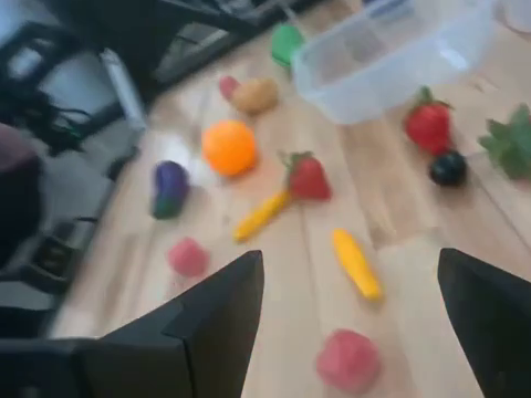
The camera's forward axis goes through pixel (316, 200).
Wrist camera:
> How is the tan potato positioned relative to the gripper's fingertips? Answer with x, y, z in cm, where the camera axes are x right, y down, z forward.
(-8.6, -13.8, 31.5)
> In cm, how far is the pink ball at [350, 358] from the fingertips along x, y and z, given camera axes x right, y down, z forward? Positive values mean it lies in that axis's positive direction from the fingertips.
(0.5, 5.7, 6.2)
